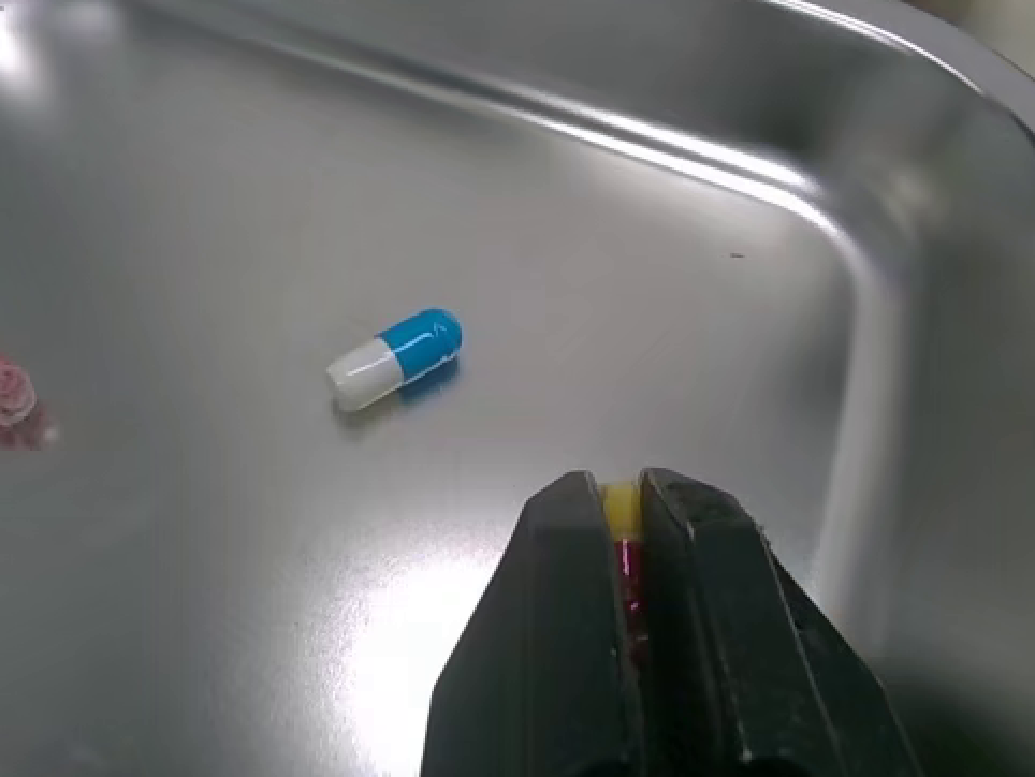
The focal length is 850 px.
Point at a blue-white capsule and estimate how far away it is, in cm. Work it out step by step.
Location: (424, 342)
Edges: (334, 393), (459, 322)
Span in the image = sqrt((459 - 334)**2 + (393 - 322)**2) = 144 px
True span ~ 1.9 cm
Depth = focal length * true span / span in the image = 850 * 1.9 / 144 = 11.2 cm
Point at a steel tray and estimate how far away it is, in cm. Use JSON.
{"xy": [752, 232], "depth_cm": 13.5}
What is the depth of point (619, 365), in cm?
11.8
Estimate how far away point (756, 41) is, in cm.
12.9
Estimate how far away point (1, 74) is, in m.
0.133
